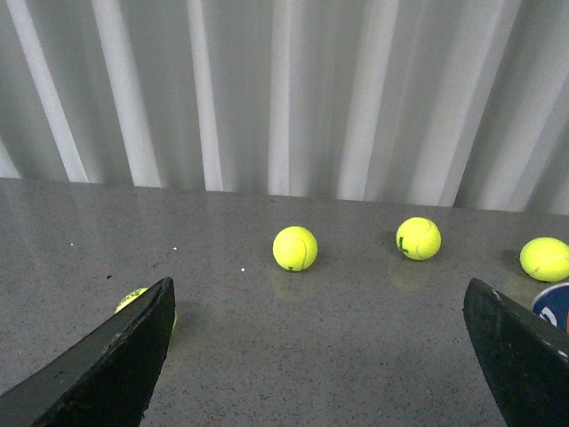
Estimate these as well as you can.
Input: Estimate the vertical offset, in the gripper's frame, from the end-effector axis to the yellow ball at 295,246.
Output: 22.3 centimeters down
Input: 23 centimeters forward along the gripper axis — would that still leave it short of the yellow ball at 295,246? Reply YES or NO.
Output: YES
